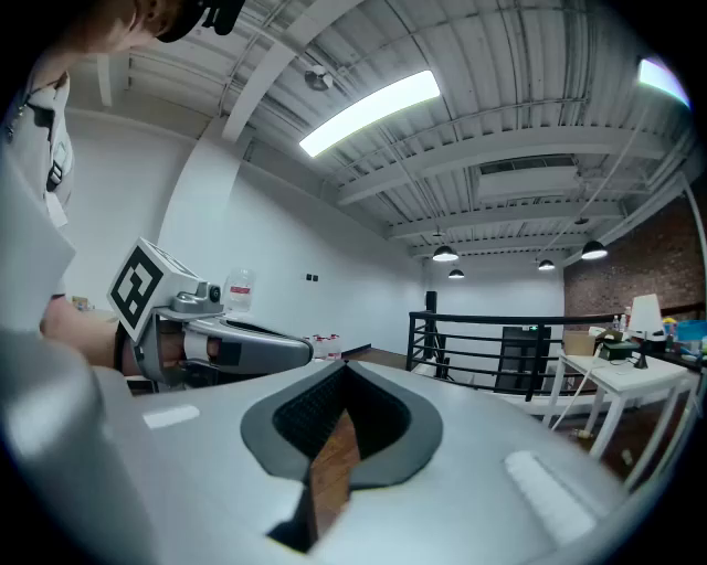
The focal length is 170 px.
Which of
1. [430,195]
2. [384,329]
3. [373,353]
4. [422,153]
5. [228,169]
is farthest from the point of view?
[384,329]

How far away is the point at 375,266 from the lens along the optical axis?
3.629m

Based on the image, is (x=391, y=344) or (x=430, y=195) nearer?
(x=430, y=195)

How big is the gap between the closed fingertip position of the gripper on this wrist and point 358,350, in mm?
3428

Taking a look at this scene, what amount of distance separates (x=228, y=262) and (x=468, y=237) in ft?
17.851

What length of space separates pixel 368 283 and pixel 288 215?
2.053m

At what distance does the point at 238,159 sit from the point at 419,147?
2.103 meters

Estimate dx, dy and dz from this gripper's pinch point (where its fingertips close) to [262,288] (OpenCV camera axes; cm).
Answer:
(-103.8, 4.9, 174.6)

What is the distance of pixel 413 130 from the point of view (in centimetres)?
143.4

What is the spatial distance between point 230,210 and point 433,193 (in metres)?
3.047

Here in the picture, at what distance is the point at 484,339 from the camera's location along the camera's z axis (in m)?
1.380

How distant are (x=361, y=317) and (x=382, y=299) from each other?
2.797ft

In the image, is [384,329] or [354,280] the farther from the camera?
[384,329]

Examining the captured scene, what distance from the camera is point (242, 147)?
1.354 m

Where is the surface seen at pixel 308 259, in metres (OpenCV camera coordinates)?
(-0.596, -0.291, 2.353)

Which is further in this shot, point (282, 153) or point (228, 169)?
point (282, 153)

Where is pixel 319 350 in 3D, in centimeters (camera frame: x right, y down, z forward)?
(-42.7, 99.8, 223.3)

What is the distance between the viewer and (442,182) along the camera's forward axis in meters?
2.230

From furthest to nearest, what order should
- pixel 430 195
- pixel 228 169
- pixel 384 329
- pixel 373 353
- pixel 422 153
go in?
pixel 384 329 → pixel 373 353 → pixel 430 195 → pixel 422 153 → pixel 228 169

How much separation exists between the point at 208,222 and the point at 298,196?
4.194ft

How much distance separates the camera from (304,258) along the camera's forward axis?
229.3cm

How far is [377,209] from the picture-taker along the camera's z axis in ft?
10.816

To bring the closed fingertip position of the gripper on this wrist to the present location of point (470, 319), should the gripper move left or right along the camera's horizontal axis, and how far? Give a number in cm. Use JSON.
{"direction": "right", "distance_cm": 126.5}

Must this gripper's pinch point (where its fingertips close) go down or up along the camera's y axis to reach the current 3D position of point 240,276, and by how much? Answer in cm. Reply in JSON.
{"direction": "up", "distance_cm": 8.9}

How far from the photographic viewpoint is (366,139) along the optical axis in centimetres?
165.0

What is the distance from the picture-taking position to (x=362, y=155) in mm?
1901

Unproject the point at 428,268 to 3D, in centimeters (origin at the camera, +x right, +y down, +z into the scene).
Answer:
(325.8, -47.3, 656.9)
